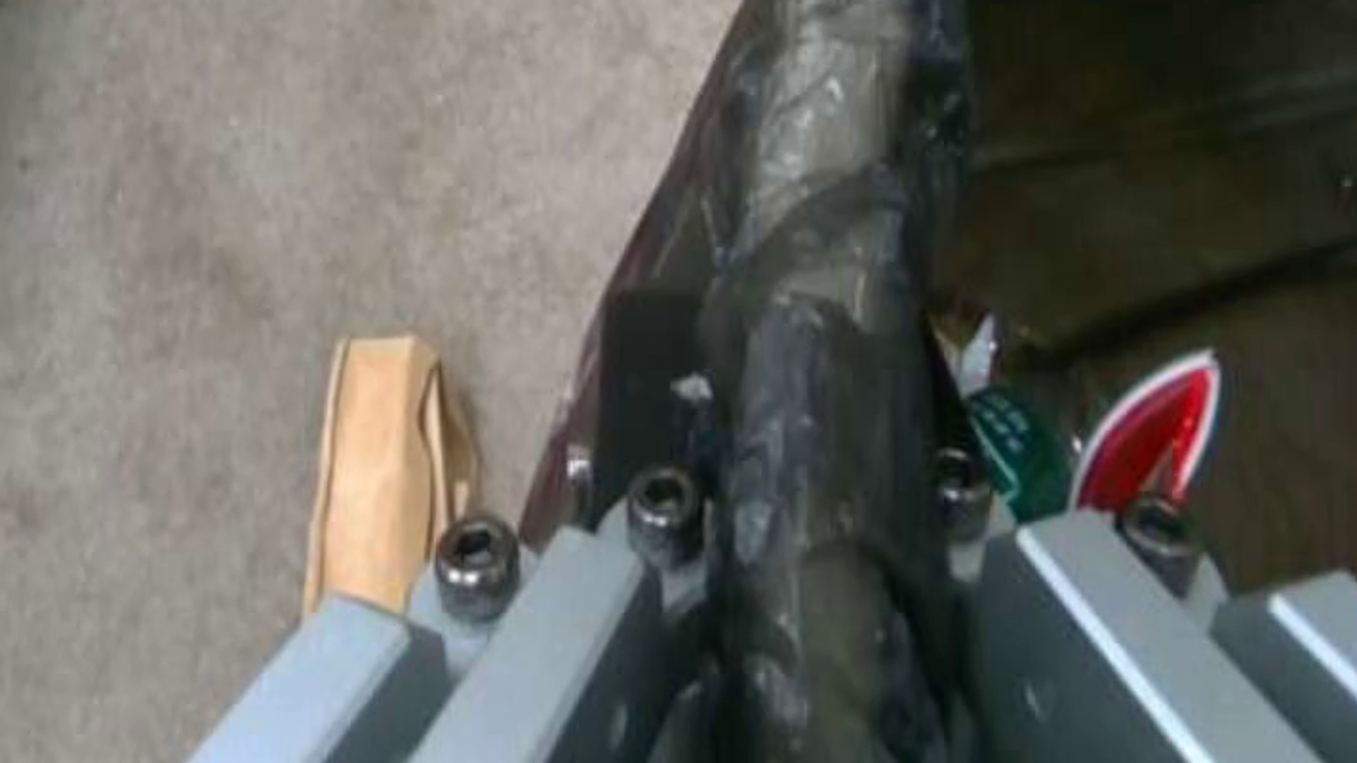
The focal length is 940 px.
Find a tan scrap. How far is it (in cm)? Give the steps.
Position in the image: (379, 465)
Edge pixels: (318, 471), (478, 488)
Size in pixels = √((478 − 318)² + (488 − 471)²) = 161 px
Actual size ≈ 8.2 cm
Distance from the camera = focal length × actual size ÷ size in pixels = 940 × 8.2 ÷ 161 = 47.9 cm
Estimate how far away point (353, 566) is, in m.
0.456
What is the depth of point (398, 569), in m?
0.445
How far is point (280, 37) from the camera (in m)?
0.636
